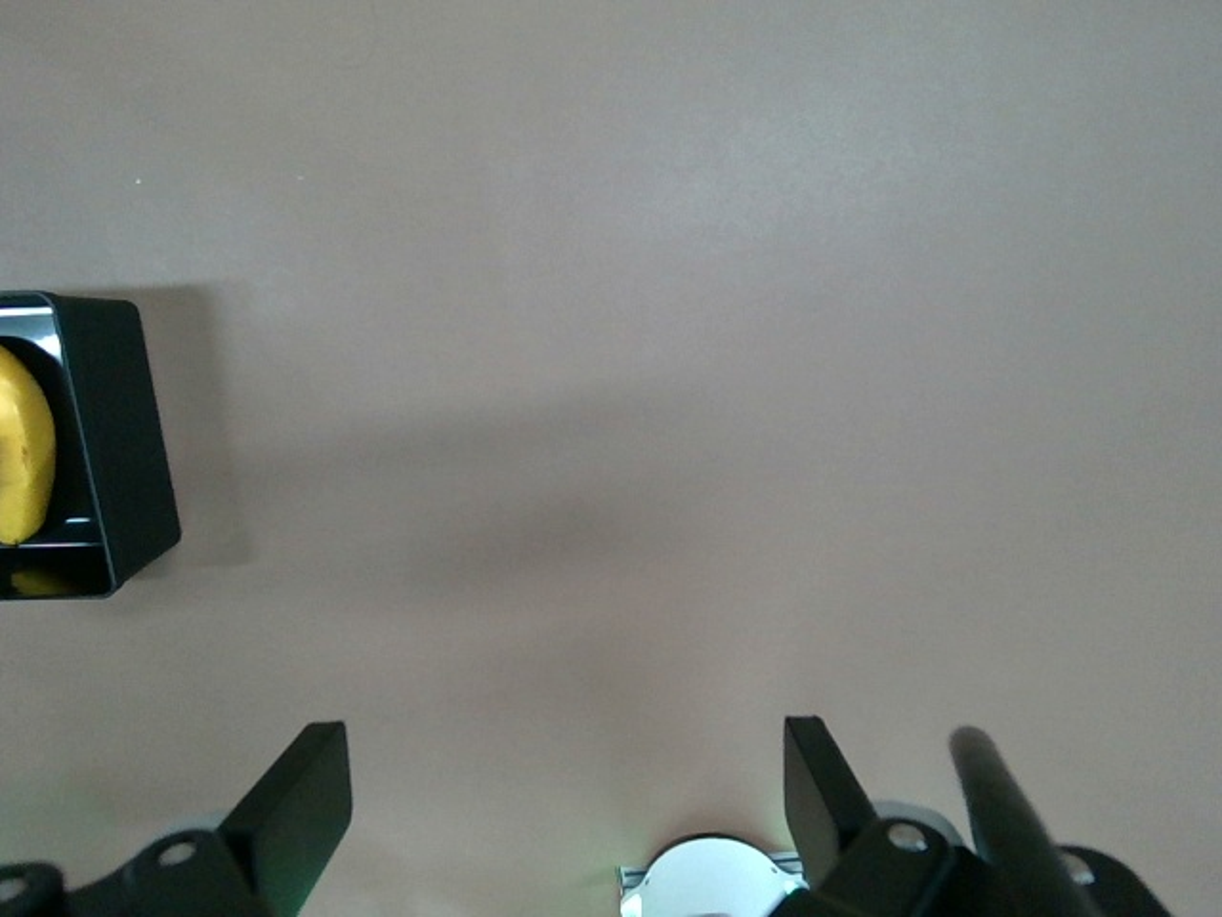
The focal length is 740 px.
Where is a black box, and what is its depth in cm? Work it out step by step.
Location: (111, 516)
Edge pixels: (90, 298), (90, 595)
Size in the image = 595 - 298 = 297 px
Physical size ≈ 24.2 cm
Distance = focal length × physical size / size in the image = 740 × 24.2 / 297 = 60.3 cm
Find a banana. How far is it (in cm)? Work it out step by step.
Location: (27, 425)
Edge pixels: (27, 369), (27, 539)
Size in the image = 539 - 369 = 170 px
Physical size ≈ 15.1 cm
Distance = focal length × physical size / size in the image = 740 × 15.1 / 170 = 65.7 cm
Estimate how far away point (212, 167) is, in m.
0.602
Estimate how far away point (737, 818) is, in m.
0.725
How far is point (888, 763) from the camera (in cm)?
69.9
